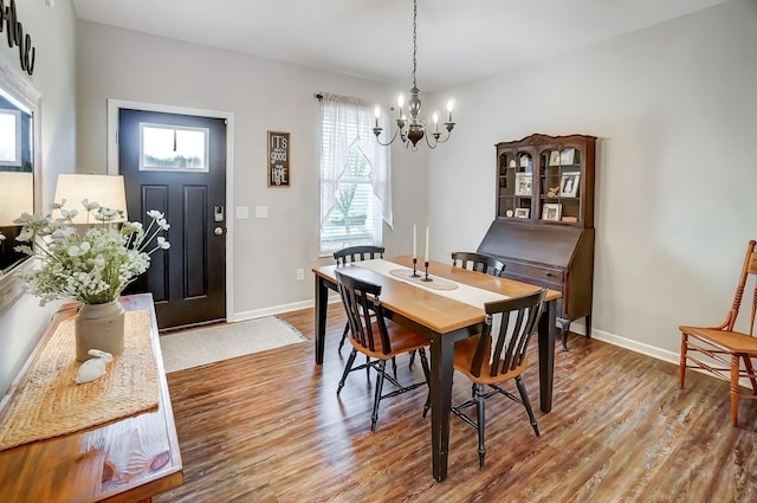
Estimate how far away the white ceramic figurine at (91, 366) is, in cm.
134.9
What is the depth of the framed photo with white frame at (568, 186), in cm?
378.1
